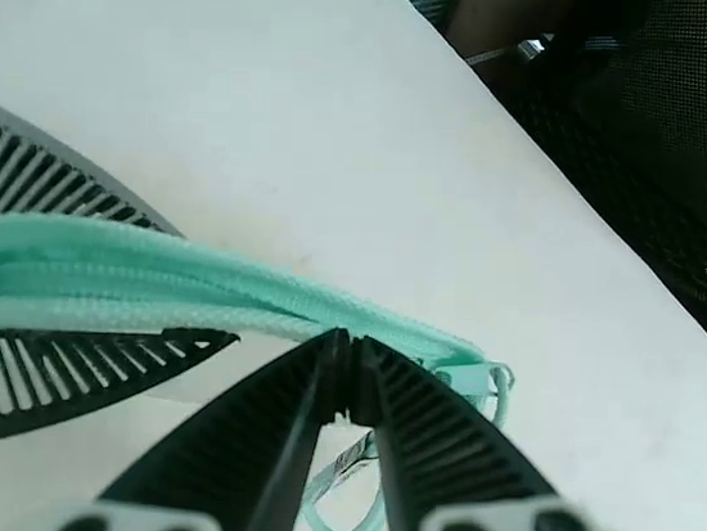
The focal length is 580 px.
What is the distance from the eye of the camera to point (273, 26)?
378 mm

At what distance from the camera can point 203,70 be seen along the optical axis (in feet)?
1.139

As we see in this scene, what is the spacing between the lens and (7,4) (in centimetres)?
31.8

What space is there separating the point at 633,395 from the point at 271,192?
0.861ft

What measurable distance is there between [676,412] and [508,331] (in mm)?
132

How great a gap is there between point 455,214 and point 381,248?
6.2cm

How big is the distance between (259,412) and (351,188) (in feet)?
0.850

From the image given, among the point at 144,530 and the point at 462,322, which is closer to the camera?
the point at 144,530

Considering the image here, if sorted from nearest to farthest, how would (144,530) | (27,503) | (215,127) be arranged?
(144,530), (27,503), (215,127)

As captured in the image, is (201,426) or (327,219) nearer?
(201,426)

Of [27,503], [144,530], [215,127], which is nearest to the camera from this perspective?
[144,530]

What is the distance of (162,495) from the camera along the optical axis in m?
0.084

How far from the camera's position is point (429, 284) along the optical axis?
1.145 feet

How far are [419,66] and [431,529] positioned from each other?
1.244ft

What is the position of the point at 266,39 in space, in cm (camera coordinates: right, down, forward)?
(-5.6, -14.5, 37.2)

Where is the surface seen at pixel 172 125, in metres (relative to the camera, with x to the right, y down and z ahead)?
(-0.101, -0.079, 0.327)

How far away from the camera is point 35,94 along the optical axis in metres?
0.305

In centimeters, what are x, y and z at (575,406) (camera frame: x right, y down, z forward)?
(13.6, 8.6, 35.4)

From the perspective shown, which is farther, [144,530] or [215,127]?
[215,127]

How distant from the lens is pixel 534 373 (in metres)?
0.352

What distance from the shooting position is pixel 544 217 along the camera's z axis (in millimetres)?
400

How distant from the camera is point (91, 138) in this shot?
308 millimetres

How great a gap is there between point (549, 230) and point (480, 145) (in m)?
0.076
